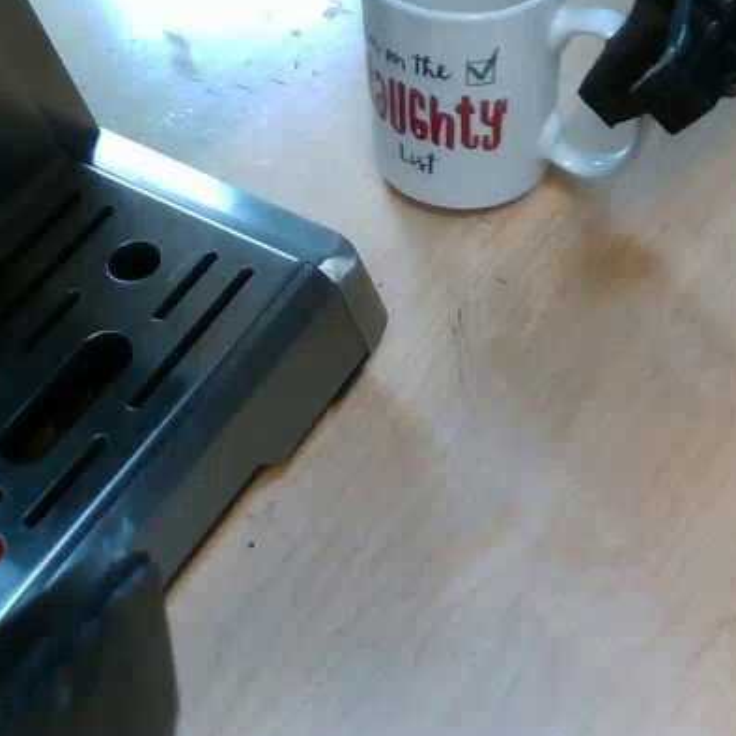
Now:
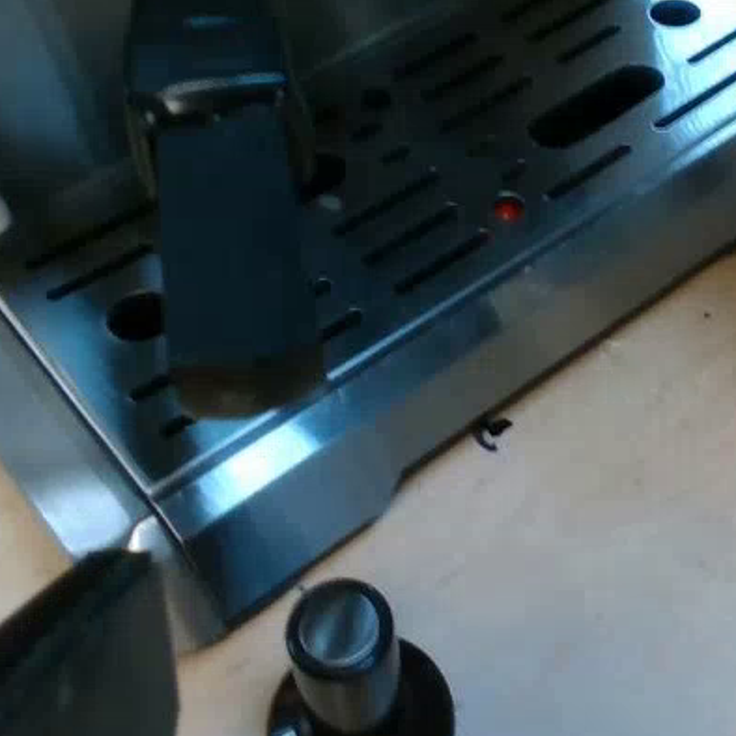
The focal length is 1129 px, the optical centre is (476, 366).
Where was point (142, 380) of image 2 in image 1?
out of view
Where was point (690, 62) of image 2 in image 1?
[156, 318]
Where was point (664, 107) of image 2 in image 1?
[136, 380]
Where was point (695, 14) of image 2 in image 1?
[155, 256]
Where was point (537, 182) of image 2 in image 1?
[12, 510]
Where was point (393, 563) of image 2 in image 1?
out of view
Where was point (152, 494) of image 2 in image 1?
out of view
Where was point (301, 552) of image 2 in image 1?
out of view
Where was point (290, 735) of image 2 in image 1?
out of view
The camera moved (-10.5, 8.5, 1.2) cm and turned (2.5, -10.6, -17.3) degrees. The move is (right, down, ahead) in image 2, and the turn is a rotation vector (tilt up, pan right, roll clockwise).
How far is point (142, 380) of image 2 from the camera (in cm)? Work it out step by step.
Match in image 1: out of view, so can't triangulate
Depth: about 31.4 cm
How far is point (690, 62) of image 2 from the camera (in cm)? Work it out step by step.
Match in image 1: (156, 318)
Lens distortion: small
Corrected for the turn = (156, 318) rotated by (-2.5, 10.6, 17.3) degrees = (390, 308)
Shift in x = 390 - 690 = -300 px
Pixels from centre = 390 - 476 = -86 px
Depth = (focal length * move right - pixels from centre * move ahead) / shift = (1129 * (-10.5) - (-86) * 1.2) / (-300) = (-11854.5 - (-103.2)) / (-300) = -11751.3 / (-300) = 39.2 cm
